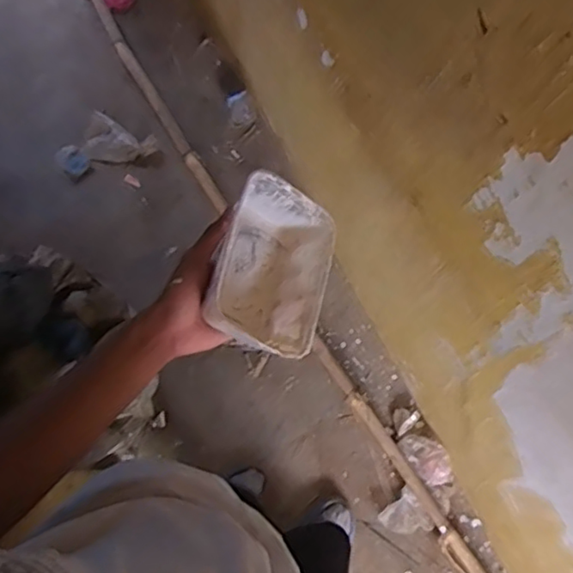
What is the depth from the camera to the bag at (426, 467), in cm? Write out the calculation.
Opposite edges: (432, 439), (405, 535)
Actual span parallel to the image plane ≈ 24.7 cm
Span in the image = √((432 - 405)² + (535 - 439)²) = 100 px
Focal length ≈ 600 px
Distance from the camera = focal length · actual span / span in the image = 600 · 24.7 / 100 = 148.2 cm
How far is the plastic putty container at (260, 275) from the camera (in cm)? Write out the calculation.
Opposite edges: (297, 188), (250, 348)
Actual span parallel to the image plane ≈ 16.9 cm
Span in the image = √((297 - 250)² + (348 - 188)²) = 167 px
Distance from the camera = focal length · actual span / span in the image = 600 · 16.9 / 167 = 60.7 cm
